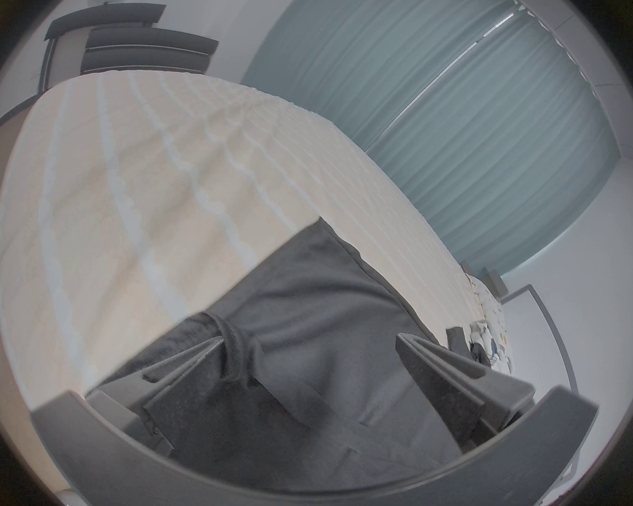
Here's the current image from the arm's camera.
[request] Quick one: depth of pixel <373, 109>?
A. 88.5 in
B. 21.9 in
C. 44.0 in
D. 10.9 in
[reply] C
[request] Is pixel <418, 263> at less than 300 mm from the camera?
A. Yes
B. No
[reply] B
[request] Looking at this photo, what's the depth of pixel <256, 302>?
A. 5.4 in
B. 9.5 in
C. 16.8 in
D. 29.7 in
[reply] A
